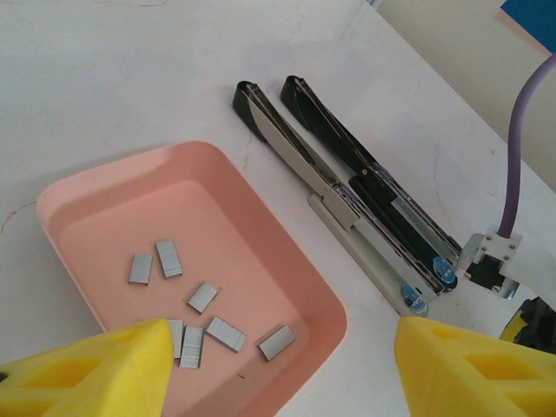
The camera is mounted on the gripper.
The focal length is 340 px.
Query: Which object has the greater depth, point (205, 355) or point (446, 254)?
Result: Point (446, 254), I'd say.
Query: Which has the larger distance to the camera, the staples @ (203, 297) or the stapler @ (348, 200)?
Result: The stapler is farther.
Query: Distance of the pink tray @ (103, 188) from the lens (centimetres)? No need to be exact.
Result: It's 23 cm away.
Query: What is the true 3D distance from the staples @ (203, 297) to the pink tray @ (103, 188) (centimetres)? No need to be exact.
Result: Close to 10 cm.
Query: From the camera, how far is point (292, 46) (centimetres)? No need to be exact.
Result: Somewhere near 48 cm.
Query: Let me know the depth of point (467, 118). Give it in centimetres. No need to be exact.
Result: It's 60 cm away.
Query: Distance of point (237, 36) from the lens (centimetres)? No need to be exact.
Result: Close to 44 cm.
